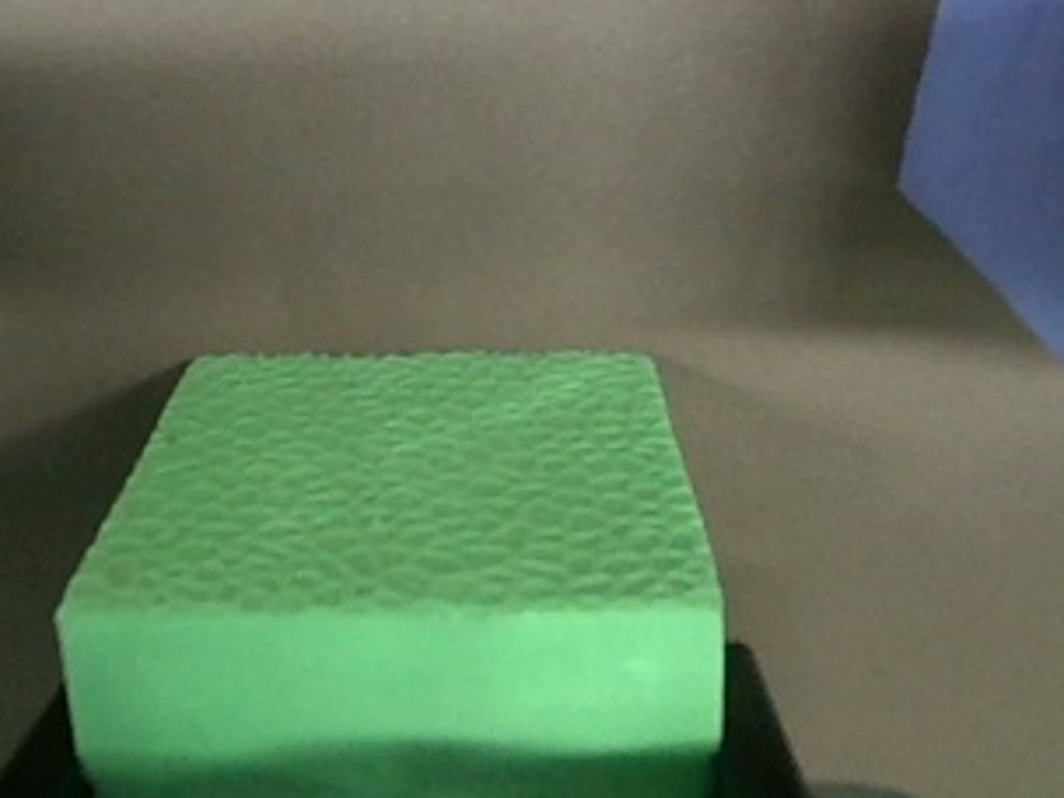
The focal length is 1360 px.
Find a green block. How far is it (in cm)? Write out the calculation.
Pixel: (397, 631)
Opposite edges: (71, 694), (719, 694)
Span in the image = 719 - 71 = 648 px
Actual span ≈ 5.9 cm
Depth = focal length · actual span / span in the image = 1360 · 5.9 / 648 = 12.4 cm
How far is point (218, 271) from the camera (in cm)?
17.1
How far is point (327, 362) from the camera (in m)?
0.172
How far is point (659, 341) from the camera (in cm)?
17.4
